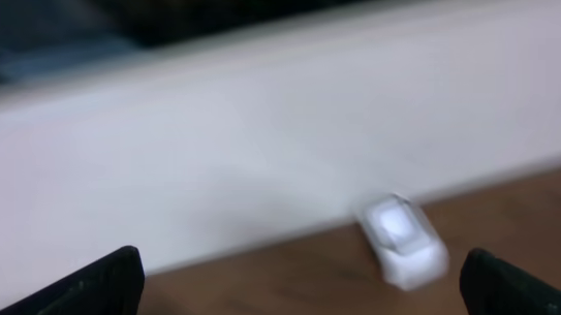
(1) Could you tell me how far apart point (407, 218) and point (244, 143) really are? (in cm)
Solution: 28.6 cm
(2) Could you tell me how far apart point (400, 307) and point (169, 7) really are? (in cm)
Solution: 52.4 cm
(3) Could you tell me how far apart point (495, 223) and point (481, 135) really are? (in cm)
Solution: 15.8 cm
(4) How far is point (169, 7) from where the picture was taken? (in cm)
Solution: 40.6 cm
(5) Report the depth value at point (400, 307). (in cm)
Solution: 50.2 cm
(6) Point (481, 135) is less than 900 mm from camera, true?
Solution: Yes
